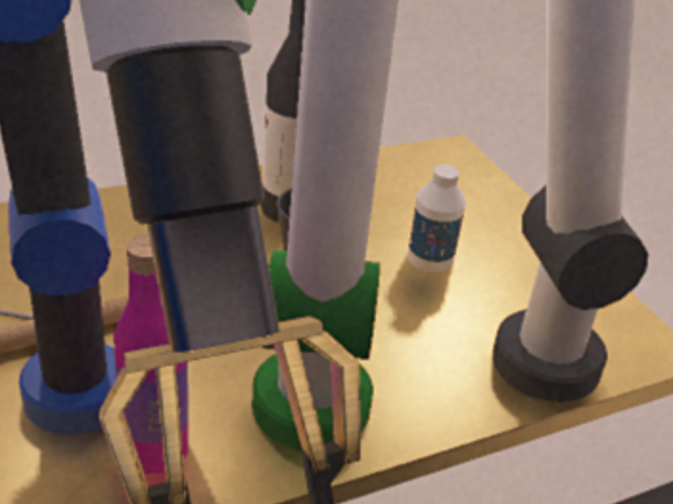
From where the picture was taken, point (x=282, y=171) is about 1126mm away.
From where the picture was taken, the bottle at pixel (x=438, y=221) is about 1072mm away.
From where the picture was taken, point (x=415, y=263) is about 1120mm away.
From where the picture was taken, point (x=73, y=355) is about 831mm away.
